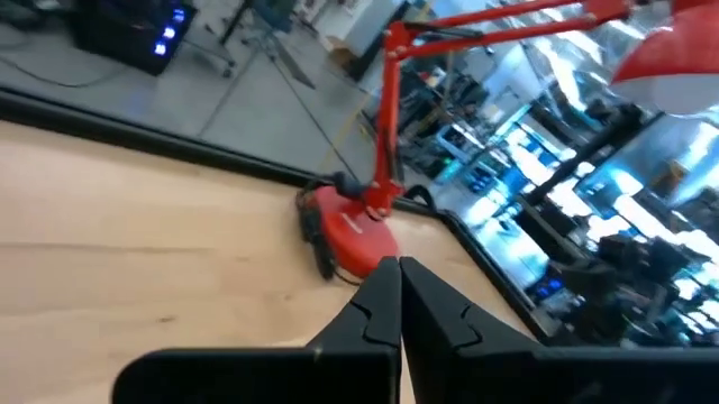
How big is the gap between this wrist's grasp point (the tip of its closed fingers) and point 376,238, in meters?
0.383

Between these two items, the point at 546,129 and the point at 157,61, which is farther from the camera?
the point at 546,129

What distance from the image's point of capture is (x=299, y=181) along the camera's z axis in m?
0.493

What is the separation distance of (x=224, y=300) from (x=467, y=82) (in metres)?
4.113

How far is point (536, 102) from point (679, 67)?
11.766 feet

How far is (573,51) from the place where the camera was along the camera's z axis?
330.5 centimetres

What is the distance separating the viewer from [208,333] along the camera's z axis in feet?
0.845

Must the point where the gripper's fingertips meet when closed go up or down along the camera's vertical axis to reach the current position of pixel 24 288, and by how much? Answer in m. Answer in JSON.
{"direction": "down", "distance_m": 0.028}

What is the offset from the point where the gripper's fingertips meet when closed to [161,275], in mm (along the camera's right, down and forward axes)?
(-158, 32, 156)

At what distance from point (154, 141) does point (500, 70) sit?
13.228 feet

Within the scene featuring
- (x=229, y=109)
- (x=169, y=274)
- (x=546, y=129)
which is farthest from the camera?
(x=546, y=129)

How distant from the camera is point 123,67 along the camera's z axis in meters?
1.950

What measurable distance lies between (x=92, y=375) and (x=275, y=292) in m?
0.153

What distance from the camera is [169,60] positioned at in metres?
2.094

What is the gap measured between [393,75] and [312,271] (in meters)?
0.278

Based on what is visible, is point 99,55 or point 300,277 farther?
point 99,55

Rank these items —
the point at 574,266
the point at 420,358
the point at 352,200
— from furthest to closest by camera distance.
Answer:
1. the point at 574,266
2. the point at 352,200
3. the point at 420,358

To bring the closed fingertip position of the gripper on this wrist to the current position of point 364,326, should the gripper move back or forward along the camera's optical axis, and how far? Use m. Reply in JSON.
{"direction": "back", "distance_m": 0.045}

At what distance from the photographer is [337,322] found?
67 millimetres

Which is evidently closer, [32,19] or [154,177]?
[154,177]

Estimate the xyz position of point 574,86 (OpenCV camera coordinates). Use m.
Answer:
(1.924, -1.079, 3.272)

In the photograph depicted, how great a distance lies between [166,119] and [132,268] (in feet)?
6.241

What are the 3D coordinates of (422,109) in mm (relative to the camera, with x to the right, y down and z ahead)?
(693, -1106, 4170)

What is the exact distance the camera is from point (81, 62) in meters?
1.777

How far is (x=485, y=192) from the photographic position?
11.995 feet

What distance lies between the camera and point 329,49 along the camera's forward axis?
16.894 ft

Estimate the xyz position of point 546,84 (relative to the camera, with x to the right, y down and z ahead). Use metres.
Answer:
(1.752, -1.154, 3.437)
